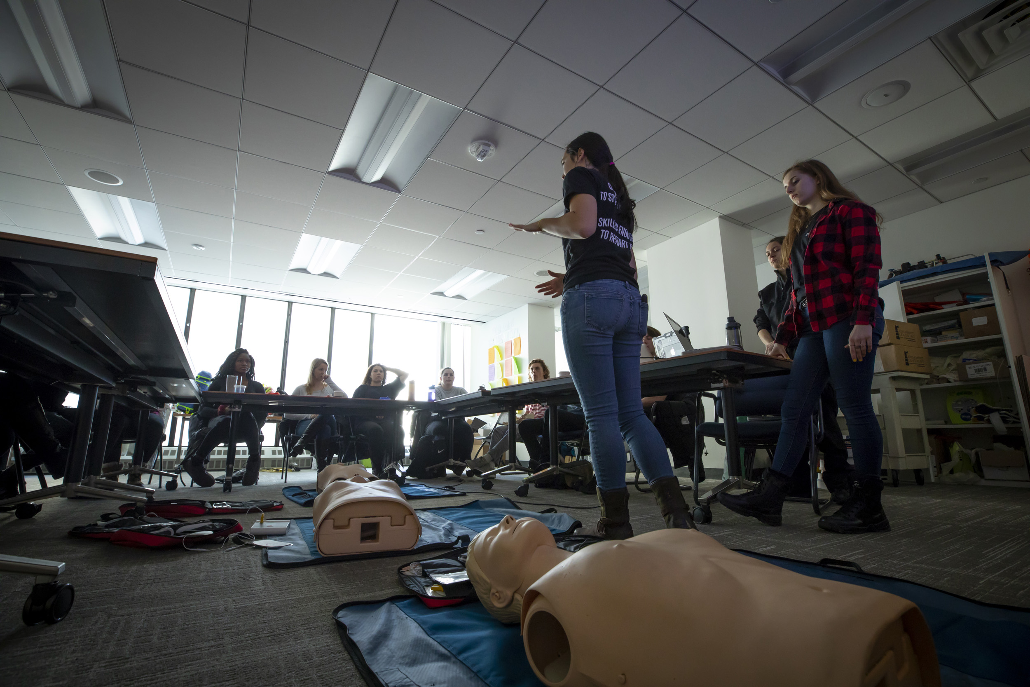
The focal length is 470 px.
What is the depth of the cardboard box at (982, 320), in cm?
360.8
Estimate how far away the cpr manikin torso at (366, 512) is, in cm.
120.7
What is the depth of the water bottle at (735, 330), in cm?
243.0
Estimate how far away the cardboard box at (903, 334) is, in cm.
358.4
